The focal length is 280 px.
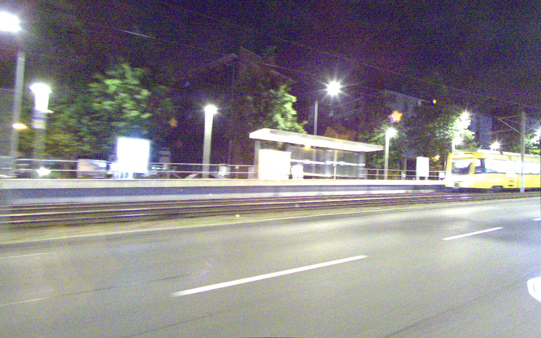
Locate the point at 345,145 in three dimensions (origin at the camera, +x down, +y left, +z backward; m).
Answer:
(-1.94, -5.88, -22.27)

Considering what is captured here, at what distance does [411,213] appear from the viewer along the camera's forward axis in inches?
382

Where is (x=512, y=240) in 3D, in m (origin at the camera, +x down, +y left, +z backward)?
(1.52, -5.50, -6.36)

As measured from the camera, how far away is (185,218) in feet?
26.6

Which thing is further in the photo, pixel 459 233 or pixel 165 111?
pixel 165 111

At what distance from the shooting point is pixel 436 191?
2177cm

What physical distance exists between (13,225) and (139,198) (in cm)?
726

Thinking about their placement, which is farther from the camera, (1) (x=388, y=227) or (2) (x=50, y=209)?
(2) (x=50, y=209)

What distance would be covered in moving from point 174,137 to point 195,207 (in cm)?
5341

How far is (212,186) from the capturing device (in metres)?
16.1

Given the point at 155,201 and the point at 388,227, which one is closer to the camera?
the point at 388,227

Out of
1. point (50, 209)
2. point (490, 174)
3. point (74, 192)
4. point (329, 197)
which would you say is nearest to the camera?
point (50, 209)

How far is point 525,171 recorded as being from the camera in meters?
28.2

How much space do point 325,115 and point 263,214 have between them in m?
74.2

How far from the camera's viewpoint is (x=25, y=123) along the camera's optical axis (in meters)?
26.8

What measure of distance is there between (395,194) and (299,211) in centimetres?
1218

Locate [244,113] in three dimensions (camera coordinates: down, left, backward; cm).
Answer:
(-563, 280, -2821)

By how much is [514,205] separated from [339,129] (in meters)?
63.4

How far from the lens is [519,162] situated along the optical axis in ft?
86.8

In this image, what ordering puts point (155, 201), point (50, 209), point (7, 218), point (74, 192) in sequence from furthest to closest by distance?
point (74, 192) > point (155, 201) > point (50, 209) > point (7, 218)

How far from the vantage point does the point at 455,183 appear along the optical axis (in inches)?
968

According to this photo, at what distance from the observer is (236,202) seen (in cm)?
1274

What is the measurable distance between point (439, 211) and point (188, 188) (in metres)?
12.0
